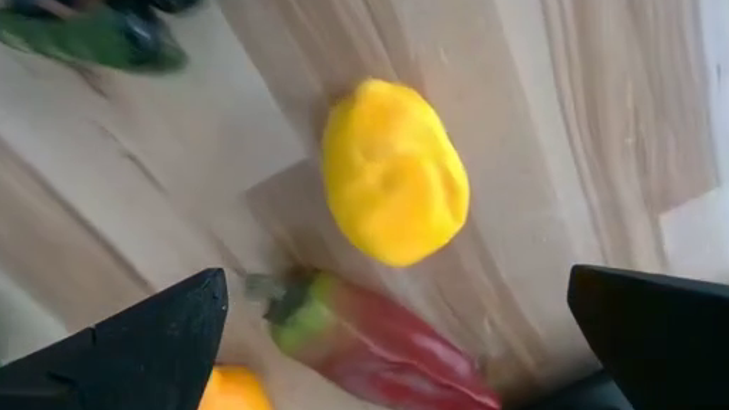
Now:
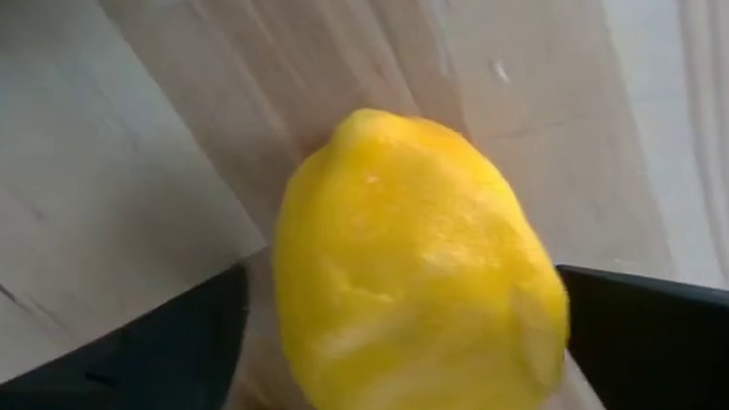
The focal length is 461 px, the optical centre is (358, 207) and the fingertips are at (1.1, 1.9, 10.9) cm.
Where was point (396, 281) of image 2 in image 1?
[384, 157]
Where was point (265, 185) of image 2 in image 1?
[310, 120]
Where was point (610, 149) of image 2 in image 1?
[509, 101]
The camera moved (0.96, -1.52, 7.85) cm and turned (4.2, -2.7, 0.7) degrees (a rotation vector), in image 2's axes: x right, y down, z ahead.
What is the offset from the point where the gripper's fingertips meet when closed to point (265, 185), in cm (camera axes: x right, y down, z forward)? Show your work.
In image 1: (310, 120)
Lens distortion: small
With the camera's turn undone = (310, 120) rotated by (-4.2, 2.7, -0.7) degrees = (331, 155)
Disparity in x = 331 - 265 = 66 px
Pixels from centre = 331 - 358 = -27 px
Depth = (focal length × move right - pixels from centre × move ahead) / disparity = (461 × 0.96 - (-27) × 7.85) / 66 = (442.56 - (-211.95)) / 66 = 654.51 / 66 = 9.9 cm
Right of the camera = (x - centre x) × depth / focal length = (265 - 358) × 9.9 / 461 = -2.0 cm
Down from the camera = (y - centre y) × depth / focal length = (185 - 207) × 9.9 / 461 = -0.5 cm
From the fingertips = (right, down, depth) - fingertips = (-2.0, -0.5, 9.9) - (1.1, 1.9, 10.9) = (-3.1, -2.4, -1.0) cm
Between the fingers? no
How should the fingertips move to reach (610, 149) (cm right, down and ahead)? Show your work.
In image 1: (509, 101)
Lens distortion: small
With the camera's turn undone = (509, 101) rotated by (-4.2, 2.7, -0.7) degrees = (530, 133)
Disparity in x = 530 - 610 = -80 px
Pixels from centre = 530 - 358 = 172 px
Depth = (focal length × move right - pixels from centre × move ahead) / disparity = (461 × 0.96 - 172 × 7.85) / (-80) = (442.56 - 1350.2) / (-80) = -907.64 / (-80) = 11.3 cm
Right of the camera = (x - centre x) × depth / focal length = (610 - 358) × 11.3 / 461 = 6.2 cm
Down from the camera = (y - centre y) × depth / focal length = (149 - 207) × 11.3 / 461 = -1.4 cm
From the fingertips = (right, down, depth) - fingertips = (6.2, -1.4, 11.3) - (1.1, 1.9, 10.9) = (5.1, -3.3, 0.4) cm
Between the fingers? no
